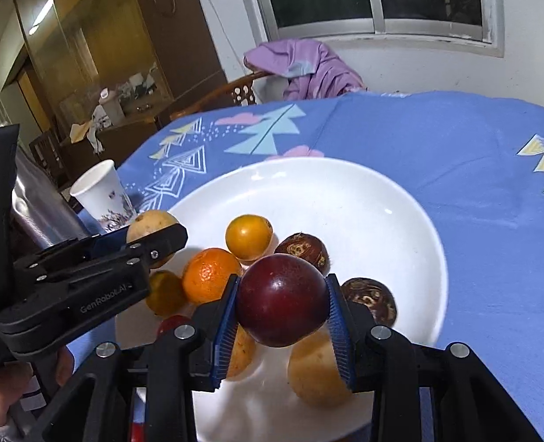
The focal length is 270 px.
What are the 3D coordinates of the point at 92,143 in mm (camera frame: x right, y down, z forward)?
(-933, -390, 1129)

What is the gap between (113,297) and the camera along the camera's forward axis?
10.3 centimetres

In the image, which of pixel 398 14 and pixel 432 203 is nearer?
pixel 432 203

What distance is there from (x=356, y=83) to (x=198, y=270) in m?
0.735

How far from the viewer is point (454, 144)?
10.63 inches

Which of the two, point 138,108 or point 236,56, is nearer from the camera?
point 138,108

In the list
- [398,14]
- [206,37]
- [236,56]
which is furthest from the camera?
[236,56]

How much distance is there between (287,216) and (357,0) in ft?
4.083

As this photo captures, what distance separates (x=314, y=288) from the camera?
10.0 centimetres

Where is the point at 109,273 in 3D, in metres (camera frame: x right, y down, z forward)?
(-0.075, 0.024, 0.107)

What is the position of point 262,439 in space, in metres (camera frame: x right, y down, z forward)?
(-0.006, 0.117, 0.110)

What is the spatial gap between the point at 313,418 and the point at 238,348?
6.0cm

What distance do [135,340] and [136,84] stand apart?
5.211ft

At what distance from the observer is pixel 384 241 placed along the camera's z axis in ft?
0.651

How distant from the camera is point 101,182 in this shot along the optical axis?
27.4 centimetres

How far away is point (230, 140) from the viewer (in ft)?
1.320

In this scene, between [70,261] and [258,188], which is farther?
[258,188]

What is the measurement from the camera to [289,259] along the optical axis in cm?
10.4

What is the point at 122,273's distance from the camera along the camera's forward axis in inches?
4.26

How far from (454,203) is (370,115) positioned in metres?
0.197

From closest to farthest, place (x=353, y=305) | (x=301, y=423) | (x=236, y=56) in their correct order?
(x=353, y=305), (x=301, y=423), (x=236, y=56)

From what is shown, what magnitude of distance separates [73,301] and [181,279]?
11.1 cm

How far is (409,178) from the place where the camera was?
25.4 cm
